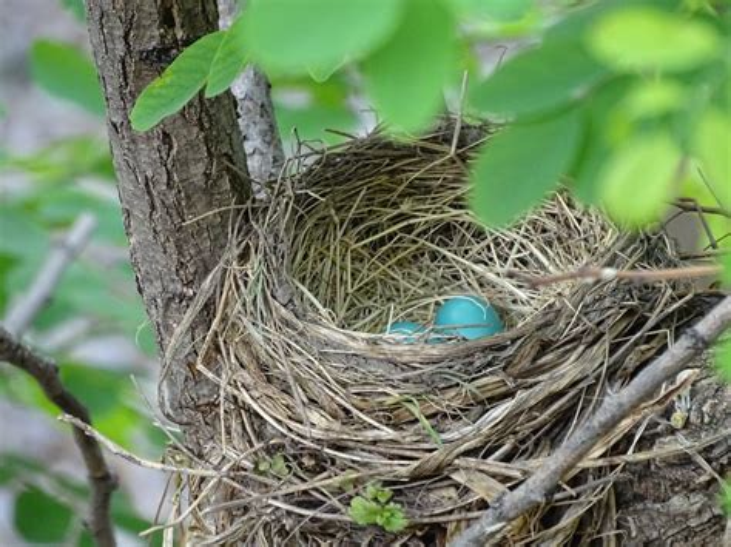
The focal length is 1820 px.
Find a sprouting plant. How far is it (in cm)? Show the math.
Position in the image: (378, 509)
Endpoints: (350, 500), (407, 523)
Size in the image = √((407 − 350)² + (523 − 500)²) = 61 px
Actual size ≈ 2.4 cm
Depth = focal length × actual size / size in the image = 1820 × 2.4 / 61 = 71.6 cm
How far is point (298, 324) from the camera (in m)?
0.802
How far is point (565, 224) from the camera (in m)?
0.880
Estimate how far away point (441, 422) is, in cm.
74.0
